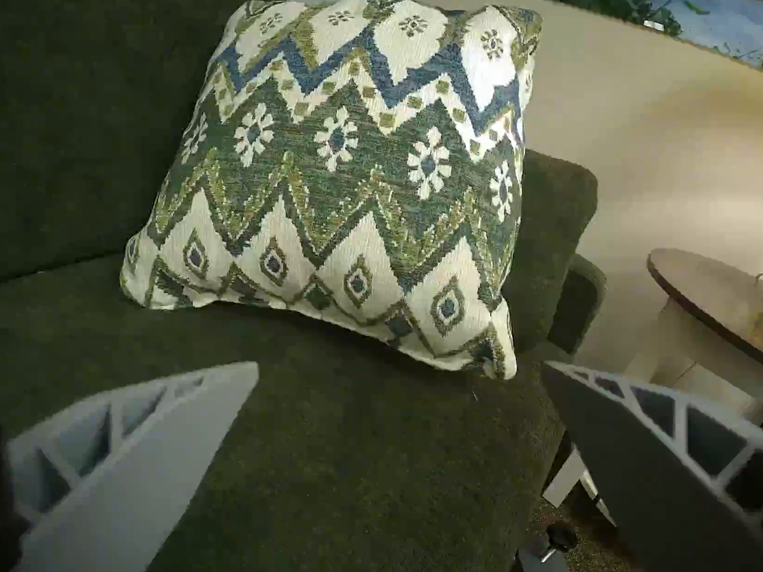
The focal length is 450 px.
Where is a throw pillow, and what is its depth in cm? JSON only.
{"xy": [352, 184], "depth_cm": 39.7}
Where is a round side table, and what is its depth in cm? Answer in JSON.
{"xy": [736, 300], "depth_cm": 85.2}
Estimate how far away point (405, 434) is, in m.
0.41
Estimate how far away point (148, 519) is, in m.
0.07
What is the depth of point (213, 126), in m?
0.44
